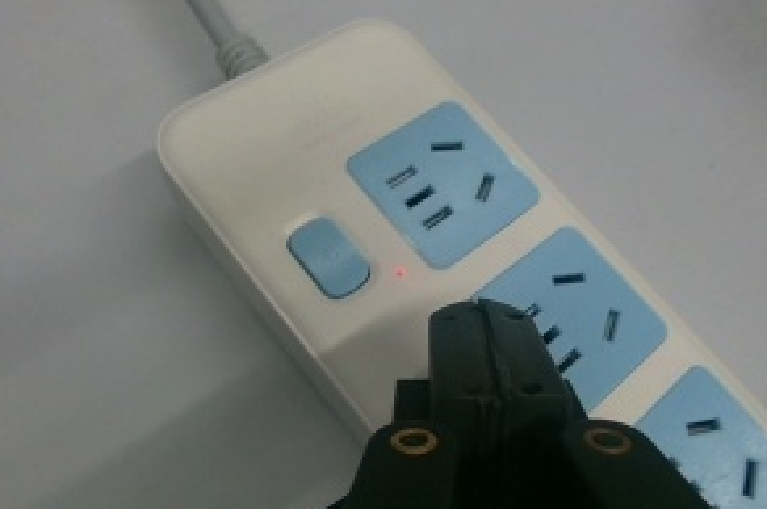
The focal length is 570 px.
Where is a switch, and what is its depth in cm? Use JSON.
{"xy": [329, 258], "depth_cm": 12.1}
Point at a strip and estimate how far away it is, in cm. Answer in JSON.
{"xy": [497, 279], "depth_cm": 12.5}
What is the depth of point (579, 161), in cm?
17.6
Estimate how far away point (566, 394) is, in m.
0.08
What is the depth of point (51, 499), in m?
0.12
